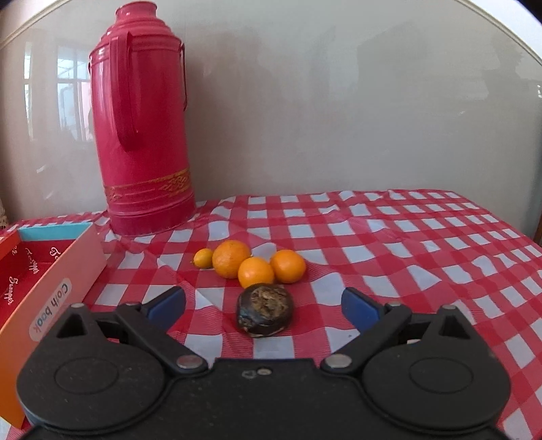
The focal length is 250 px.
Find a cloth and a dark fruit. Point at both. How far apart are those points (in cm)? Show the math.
Cloth: at (426, 249), depth ≈ 26.8 cm
Dark fruit: at (264, 306), depth ≈ 17.6 cm
Difference across the image ≈ 20.4 cm
Depth difference = 26.8 − 17.6 = 9.2 cm
Straight-line distance = √(difference across the image² + depth difference²) = √(20.4² + 9.2²) = 22.4 cm
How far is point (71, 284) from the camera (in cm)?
18.8
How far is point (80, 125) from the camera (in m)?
0.383
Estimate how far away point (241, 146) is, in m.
0.437
